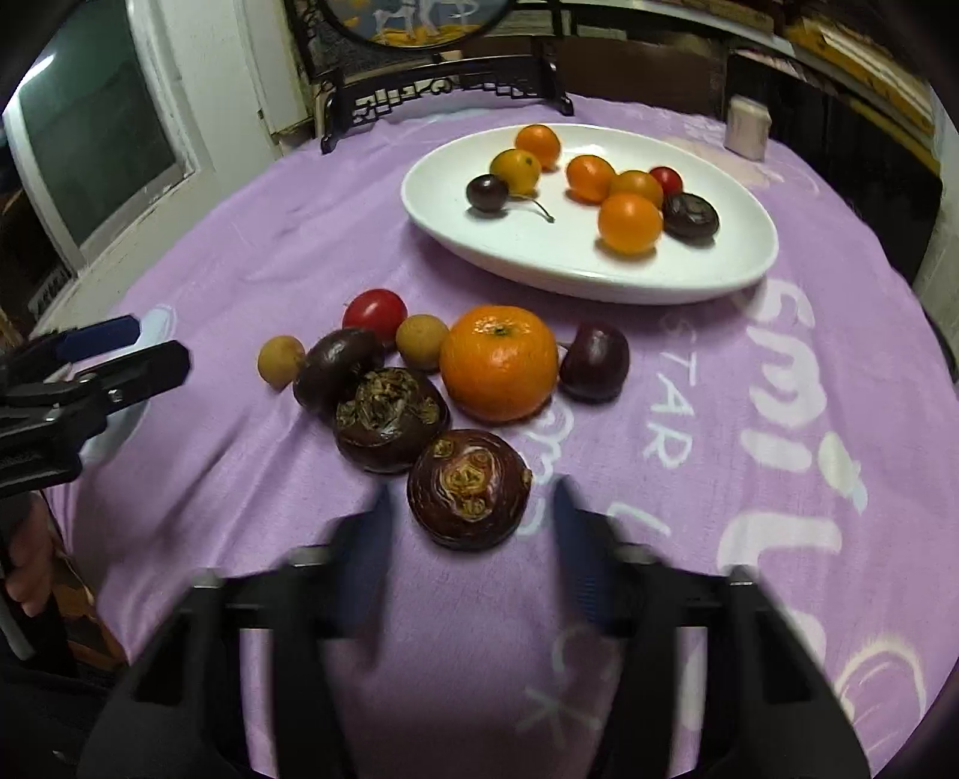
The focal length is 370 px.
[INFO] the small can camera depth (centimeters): 30.9
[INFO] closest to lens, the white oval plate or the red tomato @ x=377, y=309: white oval plate
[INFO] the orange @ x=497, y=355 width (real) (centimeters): 4.3
